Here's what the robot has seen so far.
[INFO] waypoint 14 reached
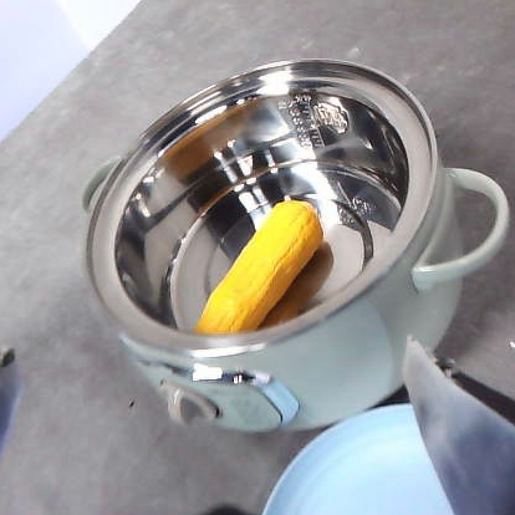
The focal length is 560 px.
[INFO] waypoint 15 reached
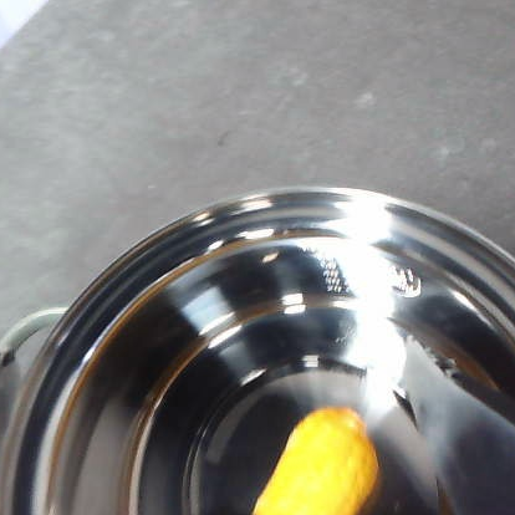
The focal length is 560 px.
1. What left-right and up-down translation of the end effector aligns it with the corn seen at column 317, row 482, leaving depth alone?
Right by 4.4 cm; down by 10.7 cm.
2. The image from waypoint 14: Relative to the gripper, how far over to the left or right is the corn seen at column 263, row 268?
Right by 3.2 cm.
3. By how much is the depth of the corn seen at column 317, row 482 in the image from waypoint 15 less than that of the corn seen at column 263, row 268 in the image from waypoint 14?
13.8 cm.
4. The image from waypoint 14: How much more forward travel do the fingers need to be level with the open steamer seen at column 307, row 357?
Approximately 14.7 cm.
